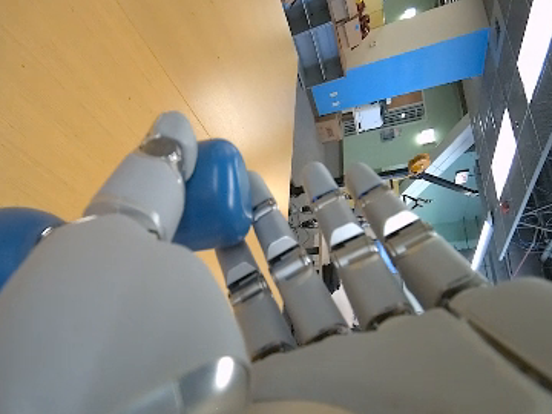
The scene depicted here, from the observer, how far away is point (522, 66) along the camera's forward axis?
4156 mm

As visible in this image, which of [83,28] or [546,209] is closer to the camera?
[83,28]

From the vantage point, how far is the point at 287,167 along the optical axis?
52.37 inches

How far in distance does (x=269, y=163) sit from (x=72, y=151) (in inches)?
30.33

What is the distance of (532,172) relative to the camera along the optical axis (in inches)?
165.75

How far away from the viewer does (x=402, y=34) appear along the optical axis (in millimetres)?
5487

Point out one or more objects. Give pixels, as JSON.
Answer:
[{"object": "blue cap", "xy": [212, 198]}]

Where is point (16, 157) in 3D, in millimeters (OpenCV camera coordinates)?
(-277, -49, 342)

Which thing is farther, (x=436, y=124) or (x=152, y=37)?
(x=436, y=124)

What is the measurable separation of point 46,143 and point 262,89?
33.39 inches

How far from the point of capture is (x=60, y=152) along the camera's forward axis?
396 mm

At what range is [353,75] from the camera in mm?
5760

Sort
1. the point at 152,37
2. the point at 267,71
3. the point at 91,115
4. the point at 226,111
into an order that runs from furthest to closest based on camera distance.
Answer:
the point at 267,71
the point at 226,111
the point at 152,37
the point at 91,115

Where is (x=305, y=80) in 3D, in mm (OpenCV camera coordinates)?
(452, -1883, 5917)

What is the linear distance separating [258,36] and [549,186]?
4643 millimetres

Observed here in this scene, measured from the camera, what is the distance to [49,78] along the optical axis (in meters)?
0.396

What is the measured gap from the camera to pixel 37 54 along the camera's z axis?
386 millimetres

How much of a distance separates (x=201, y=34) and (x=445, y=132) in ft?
18.133
